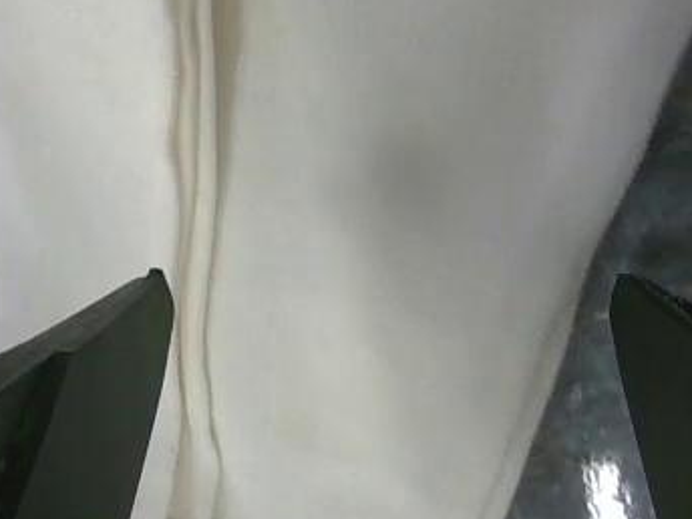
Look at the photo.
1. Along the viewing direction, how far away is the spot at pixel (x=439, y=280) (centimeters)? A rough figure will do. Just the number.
17
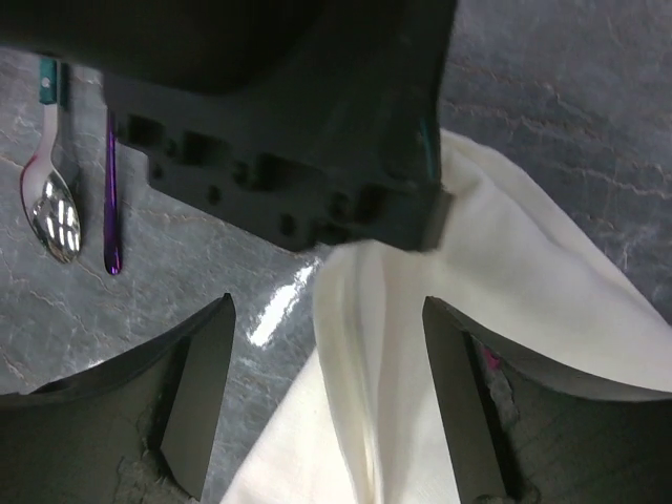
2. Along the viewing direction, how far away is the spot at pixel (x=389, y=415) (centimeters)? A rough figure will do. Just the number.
19
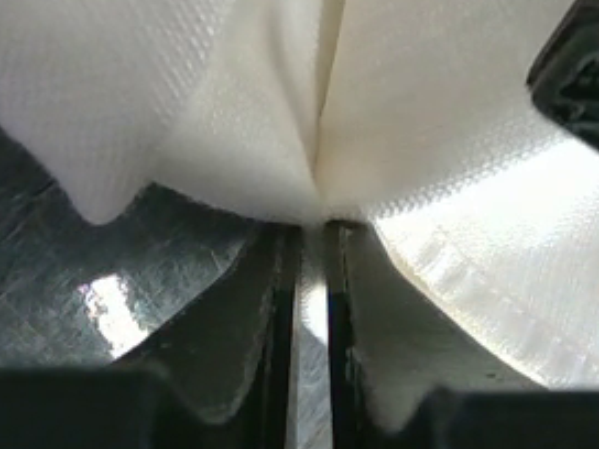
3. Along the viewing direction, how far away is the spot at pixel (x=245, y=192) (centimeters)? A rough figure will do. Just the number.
12
